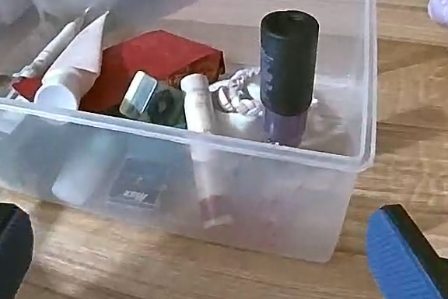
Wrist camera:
To slide the pink tube to the horizontal centre of the photo, which way should it move, left or right?
right
Putting the black cap near <285, 67> and the pink tube in a lunchbox without changing their sideways order in the image, on which side does the black cap near <285, 67> end up: right or left?
right
